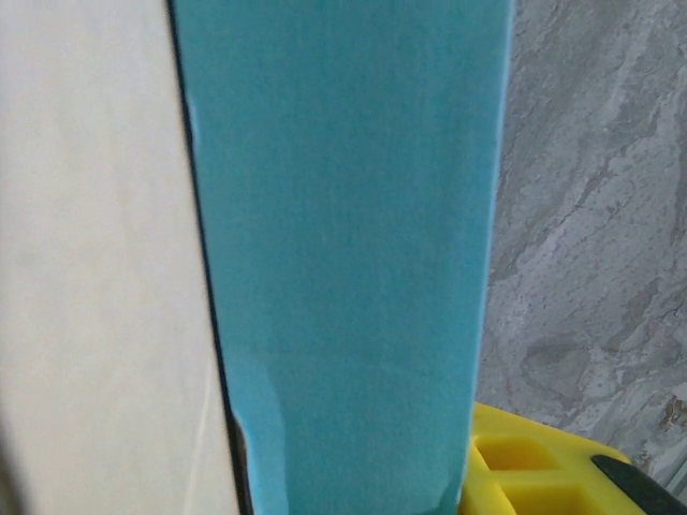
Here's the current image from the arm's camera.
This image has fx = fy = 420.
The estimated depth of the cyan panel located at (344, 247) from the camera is five centimetres.
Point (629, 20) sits fourteen centimetres from the camera.
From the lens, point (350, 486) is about six centimetres away.
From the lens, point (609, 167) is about sixteen centimetres away.
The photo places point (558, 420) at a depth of twenty centimetres.
